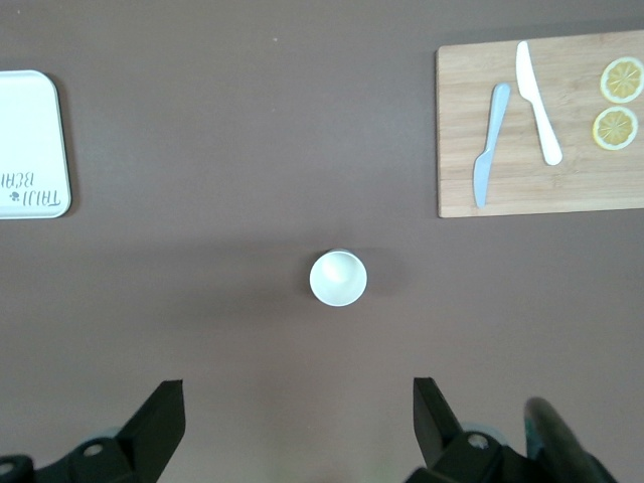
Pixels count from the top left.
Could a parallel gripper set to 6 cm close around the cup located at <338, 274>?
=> No.
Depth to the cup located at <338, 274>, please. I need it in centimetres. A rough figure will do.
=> About 58 cm.
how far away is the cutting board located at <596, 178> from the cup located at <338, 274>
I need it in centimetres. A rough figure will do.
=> About 39 cm.
